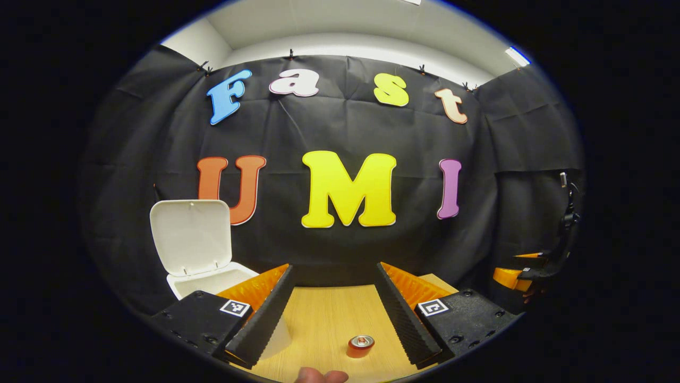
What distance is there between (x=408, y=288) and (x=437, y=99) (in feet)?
3.01

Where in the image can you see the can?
(361,345)

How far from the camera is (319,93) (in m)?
0.60

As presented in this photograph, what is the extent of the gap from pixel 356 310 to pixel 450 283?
62.0 cm

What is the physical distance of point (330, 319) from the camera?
0.42 meters

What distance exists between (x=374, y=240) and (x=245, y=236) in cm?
49.4

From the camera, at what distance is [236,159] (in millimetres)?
550

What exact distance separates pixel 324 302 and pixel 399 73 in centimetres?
123.5

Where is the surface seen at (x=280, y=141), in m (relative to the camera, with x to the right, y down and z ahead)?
(-0.217, -0.230, 0.579)

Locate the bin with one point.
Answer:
(197, 249)

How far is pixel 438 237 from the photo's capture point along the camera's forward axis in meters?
0.65

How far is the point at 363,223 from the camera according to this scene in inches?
23.90

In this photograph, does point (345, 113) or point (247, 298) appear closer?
point (247, 298)

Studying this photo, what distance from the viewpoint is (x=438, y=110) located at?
61.2cm

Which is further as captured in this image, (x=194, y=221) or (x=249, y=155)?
(x=249, y=155)

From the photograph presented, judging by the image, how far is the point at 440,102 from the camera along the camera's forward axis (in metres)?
0.61

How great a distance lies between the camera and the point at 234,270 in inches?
12.03

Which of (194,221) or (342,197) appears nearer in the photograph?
(194,221)

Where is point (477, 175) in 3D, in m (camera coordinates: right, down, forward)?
(0.699, -0.116, 0.640)
